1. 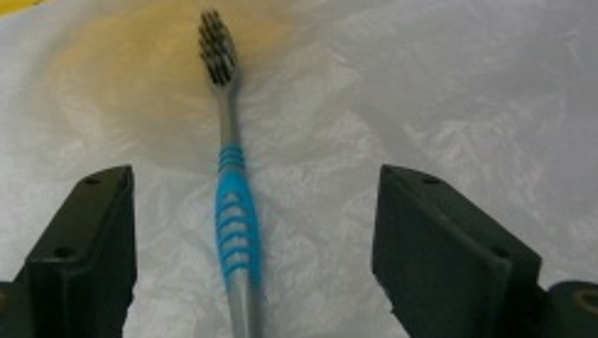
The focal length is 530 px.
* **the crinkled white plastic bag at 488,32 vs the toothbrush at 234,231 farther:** the crinkled white plastic bag
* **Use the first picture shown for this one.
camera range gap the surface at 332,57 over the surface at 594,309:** 5.1 in
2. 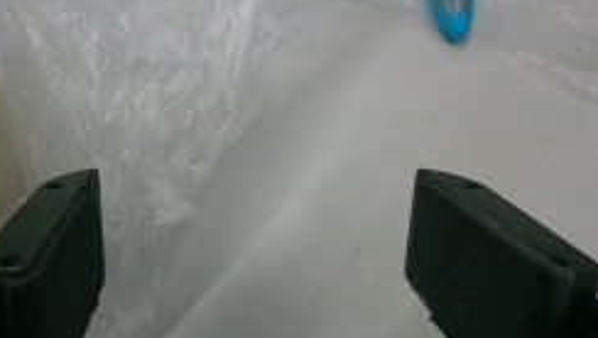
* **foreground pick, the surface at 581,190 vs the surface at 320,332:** the surface at 320,332
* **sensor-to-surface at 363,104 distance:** 6.7 in
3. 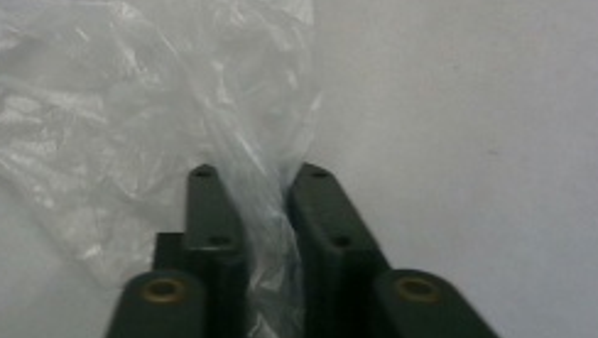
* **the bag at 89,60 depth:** 3.9 in
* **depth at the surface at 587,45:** 5.6 in
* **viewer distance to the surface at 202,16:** 4.2 in
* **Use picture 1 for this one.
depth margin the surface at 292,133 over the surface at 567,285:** 4.3 in
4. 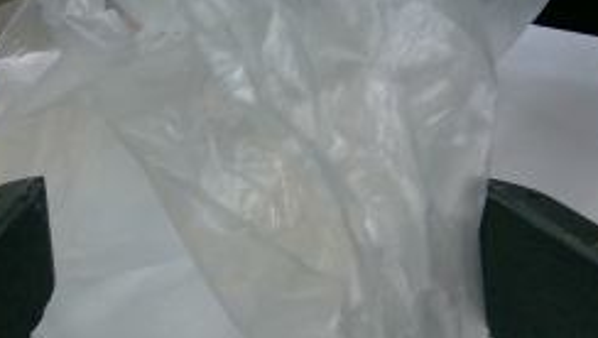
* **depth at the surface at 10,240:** 2.9 in
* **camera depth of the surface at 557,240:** 3.1 in
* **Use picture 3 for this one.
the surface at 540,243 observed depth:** 4.8 in
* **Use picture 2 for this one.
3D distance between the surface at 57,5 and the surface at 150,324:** 4.8 in
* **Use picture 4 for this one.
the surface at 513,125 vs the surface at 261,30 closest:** the surface at 261,30
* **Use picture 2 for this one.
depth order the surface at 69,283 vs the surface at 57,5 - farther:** the surface at 57,5
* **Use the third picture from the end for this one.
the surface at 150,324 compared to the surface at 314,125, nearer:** the surface at 150,324
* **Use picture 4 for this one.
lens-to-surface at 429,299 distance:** 3.5 in
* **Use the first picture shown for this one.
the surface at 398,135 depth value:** 7.2 in
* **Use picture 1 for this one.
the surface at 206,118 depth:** 7.5 in
